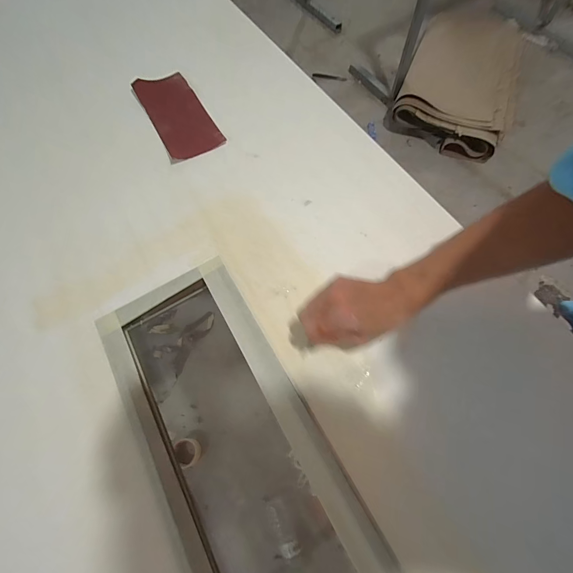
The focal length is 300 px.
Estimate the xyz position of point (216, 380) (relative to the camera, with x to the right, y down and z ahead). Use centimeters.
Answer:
(-28.6, 38.4, 122.1)

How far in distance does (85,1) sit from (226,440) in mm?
1327

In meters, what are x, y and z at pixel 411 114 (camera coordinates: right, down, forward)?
(0.659, -0.905, 1.582)

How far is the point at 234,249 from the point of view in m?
0.435

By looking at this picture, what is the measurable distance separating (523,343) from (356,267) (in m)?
0.231

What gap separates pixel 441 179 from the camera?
1.629m

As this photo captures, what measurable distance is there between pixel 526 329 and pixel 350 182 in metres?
0.316

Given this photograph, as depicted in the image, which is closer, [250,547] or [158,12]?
[158,12]

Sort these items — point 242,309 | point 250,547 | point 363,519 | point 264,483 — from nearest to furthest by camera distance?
point 363,519 < point 242,309 < point 250,547 < point 264,483

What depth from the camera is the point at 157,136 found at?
0.536 meters

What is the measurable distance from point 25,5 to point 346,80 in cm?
170.2

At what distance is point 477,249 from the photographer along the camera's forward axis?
31.3 cm

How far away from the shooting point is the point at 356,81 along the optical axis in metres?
1.879

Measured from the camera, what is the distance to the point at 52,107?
676mm

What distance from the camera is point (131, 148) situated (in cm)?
53.9

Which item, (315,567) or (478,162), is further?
(478,162)

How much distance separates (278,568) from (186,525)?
930mm

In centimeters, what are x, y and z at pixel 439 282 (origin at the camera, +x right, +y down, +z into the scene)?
(16.5, -0.4, 32.3)

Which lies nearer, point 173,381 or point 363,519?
point 363,519

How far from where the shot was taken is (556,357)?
0.372m

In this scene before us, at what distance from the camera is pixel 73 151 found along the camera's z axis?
1.926 ft

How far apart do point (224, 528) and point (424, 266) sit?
1.103m

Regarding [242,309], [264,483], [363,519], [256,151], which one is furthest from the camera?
[264,483]
